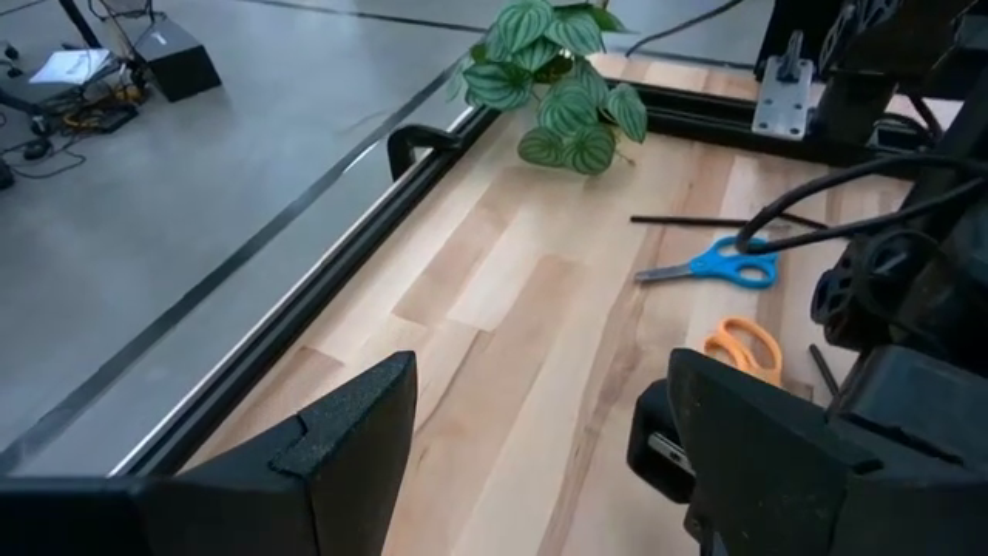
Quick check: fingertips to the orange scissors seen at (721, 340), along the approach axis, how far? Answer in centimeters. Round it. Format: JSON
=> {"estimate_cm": 23}
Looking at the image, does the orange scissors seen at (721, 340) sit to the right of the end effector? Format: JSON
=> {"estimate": true}
